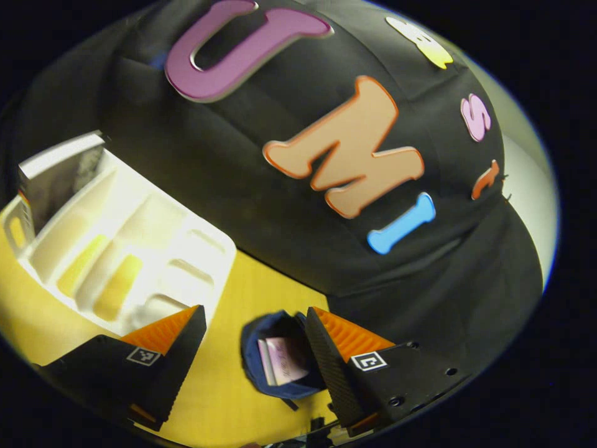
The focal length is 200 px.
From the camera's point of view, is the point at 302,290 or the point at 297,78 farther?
the point at 302,290

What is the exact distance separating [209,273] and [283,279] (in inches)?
19.88

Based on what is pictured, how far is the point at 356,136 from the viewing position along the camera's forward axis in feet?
1.180

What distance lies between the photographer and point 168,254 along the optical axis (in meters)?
0.239

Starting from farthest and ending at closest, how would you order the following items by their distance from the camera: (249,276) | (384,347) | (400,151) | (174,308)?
(249,276) > (400,151) > (174,308) > (384,347)

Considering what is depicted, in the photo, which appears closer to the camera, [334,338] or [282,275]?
[334,338]

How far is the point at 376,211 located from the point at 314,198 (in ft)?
0.627

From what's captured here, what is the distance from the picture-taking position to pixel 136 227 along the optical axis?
0.962 ft

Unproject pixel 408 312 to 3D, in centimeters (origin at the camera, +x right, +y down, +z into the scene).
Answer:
(46.0, 38.7, 63.4)

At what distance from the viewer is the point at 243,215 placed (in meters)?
0.512

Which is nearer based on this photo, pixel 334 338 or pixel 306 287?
pixel 334 338

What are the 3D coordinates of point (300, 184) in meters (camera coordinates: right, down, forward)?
(0.007, -0.102, 0.446)

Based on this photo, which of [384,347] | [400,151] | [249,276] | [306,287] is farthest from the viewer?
[306,287]

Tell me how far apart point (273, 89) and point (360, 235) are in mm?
499

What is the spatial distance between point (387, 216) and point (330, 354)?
0.540 m

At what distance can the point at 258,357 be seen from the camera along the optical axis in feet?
1.198

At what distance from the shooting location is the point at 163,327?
0.273 feet

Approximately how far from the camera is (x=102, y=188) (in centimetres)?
21.3

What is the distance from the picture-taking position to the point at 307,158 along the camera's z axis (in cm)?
39.2

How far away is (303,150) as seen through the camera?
37.7 centimetres

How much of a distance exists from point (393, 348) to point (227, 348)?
45.4 centimetres

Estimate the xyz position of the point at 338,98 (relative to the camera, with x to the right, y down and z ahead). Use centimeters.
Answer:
(8.7, -26.1, 29.6)

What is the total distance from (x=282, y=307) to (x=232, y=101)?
682 millimetres
